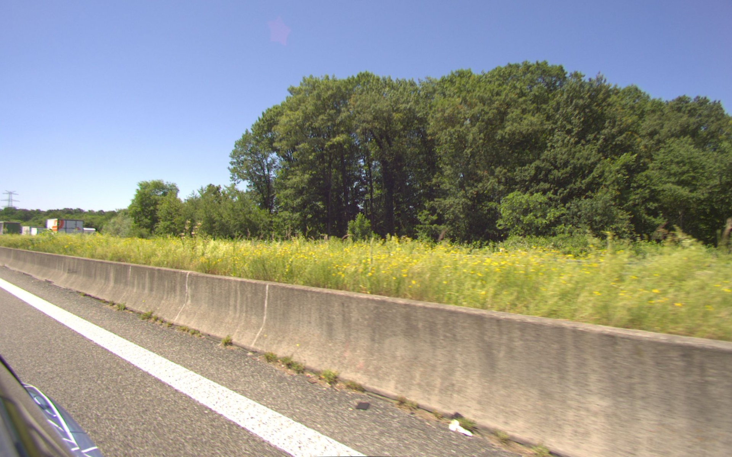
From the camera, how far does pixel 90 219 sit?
1472 inches

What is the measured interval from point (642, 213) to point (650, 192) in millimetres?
2560

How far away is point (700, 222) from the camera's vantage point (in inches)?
1745

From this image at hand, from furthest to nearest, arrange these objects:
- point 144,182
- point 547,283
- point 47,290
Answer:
point 144,182
point 47,290
point 547,283

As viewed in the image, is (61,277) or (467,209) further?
(467,209)

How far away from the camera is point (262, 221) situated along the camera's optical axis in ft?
177

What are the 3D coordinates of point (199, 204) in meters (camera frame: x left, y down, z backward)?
(25.14, -3.46, -59.54)

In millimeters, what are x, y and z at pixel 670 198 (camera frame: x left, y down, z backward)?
(-35783, -3244, -43916)

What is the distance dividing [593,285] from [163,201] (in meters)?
69.5

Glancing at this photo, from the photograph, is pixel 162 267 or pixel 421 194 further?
pixel 421 194

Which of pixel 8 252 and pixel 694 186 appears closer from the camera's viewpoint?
pixel 8 252

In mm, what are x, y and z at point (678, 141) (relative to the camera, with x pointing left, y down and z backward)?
(-33253, -8717, -39768)

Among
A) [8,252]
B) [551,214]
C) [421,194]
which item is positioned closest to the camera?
[8,252]

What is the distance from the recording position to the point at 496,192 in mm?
47810

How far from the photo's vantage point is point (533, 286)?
11.5ft

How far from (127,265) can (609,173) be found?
44.7 meters

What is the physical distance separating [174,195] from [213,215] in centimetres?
1493

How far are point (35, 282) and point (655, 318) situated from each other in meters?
14.7

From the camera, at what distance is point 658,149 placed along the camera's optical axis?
133 ft

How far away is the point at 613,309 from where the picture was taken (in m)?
2.90

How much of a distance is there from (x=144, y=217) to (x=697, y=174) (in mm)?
81555

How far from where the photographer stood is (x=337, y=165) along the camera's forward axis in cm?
6252

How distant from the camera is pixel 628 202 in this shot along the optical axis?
41.8 m
